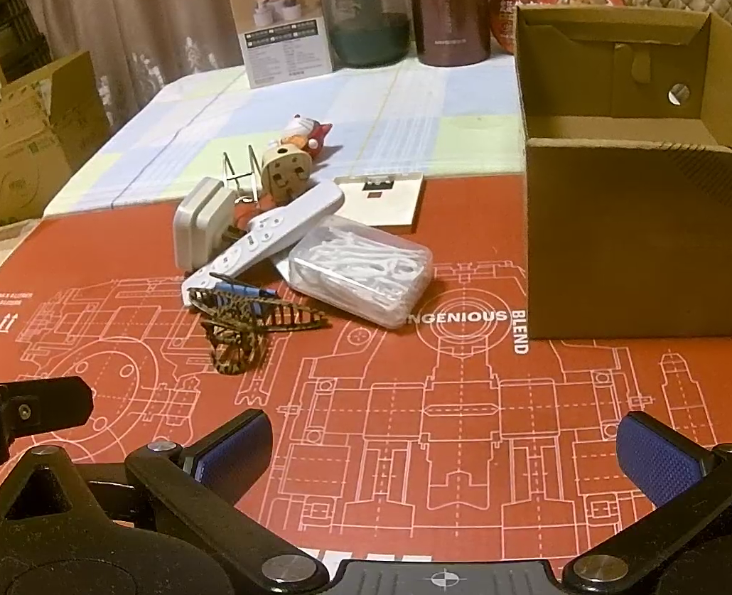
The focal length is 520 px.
the spot at pixel (473, 347) camera range (m): 0.32
distance camera to the open cardboard box at (693, 222) (m): 0.23
measured depth of the spot at pixel (87, 293) (m): 0.44
